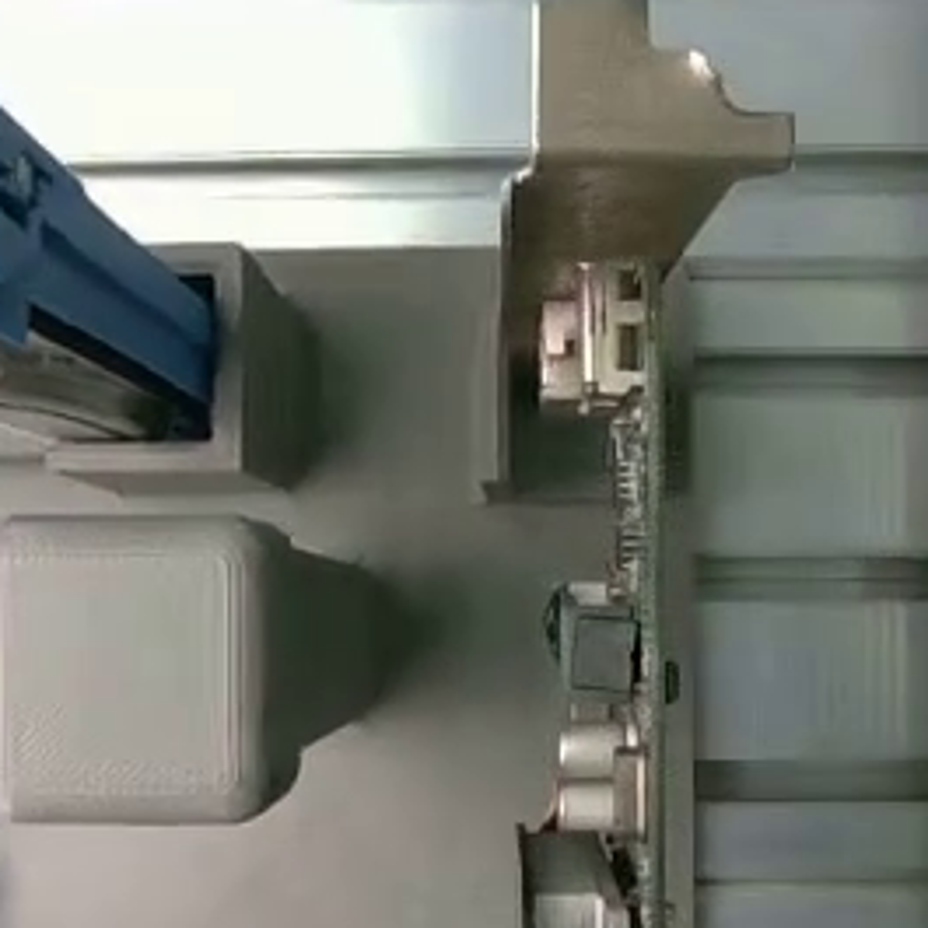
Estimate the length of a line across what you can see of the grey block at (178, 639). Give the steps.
Physical size ≈ 2.8 cm
Endpoints: (178, 520), (178, 821)
Size in pixels = 821 - 520 = 301 px
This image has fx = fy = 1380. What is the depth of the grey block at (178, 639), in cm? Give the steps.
Depth = focal length × physical size / size in pixels = 1380 × 2.8 / 301 = 12.8 cm
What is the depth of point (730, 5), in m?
0.269
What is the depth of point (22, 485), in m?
0.268
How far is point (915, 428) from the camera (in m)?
0.268
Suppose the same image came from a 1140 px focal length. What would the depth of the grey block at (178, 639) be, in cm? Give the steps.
Depth = focal length × physical size / size in pixels = 1140 × 2.8 / 301 = 10.6 cm
